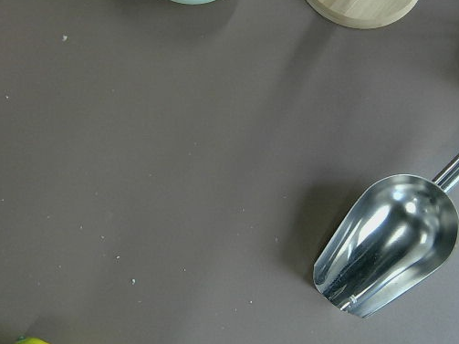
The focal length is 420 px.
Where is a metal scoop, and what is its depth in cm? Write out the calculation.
Location: (396, 236)
Edge pixels: (382, 179), (456, 240)
Span in pixels = √((456 − 382)² + (240 − 179)²) = 96 px
True span ≈ 8.6 cm
Distance from the camera = focal length × true span / span in pixels = 420 × 8.6 / 96 = 37.6 cm
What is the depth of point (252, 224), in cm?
41.8
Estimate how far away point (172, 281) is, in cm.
40.3
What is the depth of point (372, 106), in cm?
44.8
